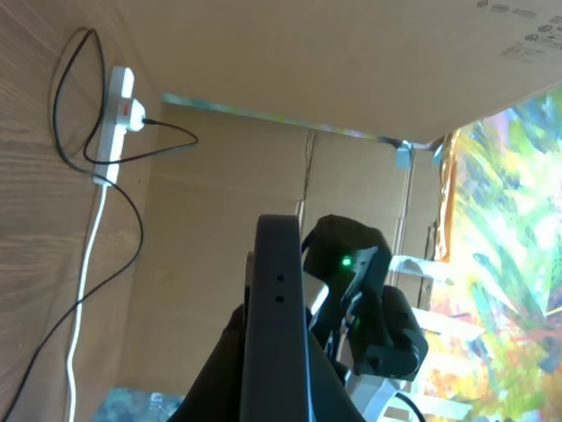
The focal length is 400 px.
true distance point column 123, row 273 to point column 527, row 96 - 0.946 m
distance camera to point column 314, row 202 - 1.196 m
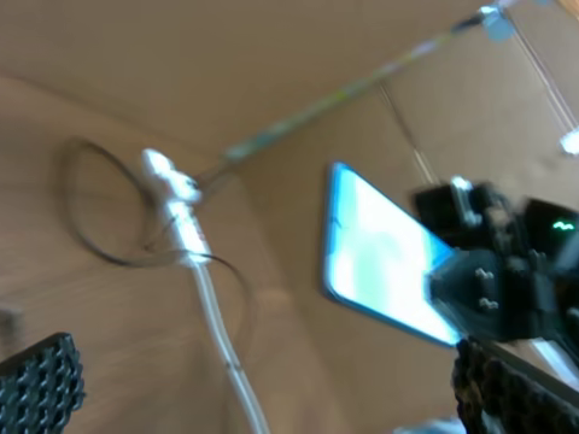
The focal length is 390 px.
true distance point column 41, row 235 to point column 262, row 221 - 0.695 m
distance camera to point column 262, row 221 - 1.068 m
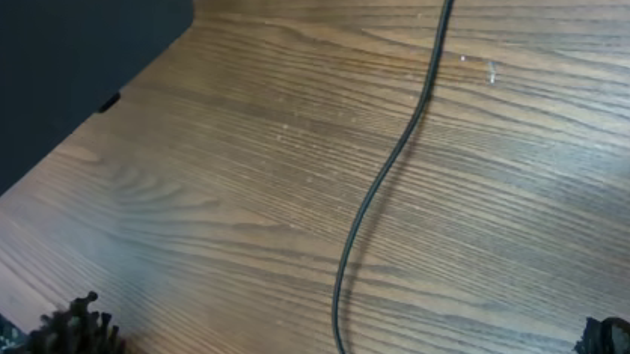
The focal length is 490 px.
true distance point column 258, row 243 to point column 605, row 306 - 0.266 m
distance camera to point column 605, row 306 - 0.273 m
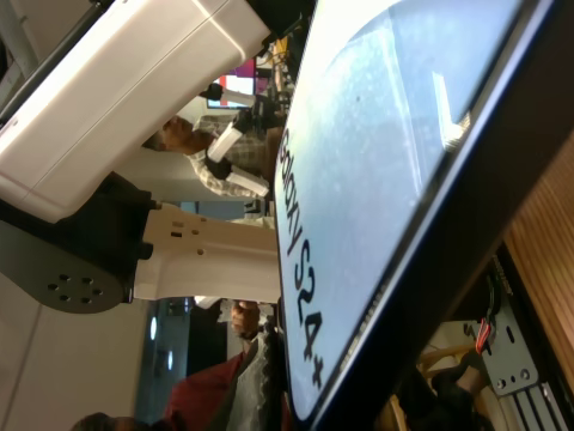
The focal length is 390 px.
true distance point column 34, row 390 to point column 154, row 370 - 1.017 m
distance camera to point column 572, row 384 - 0.315 m
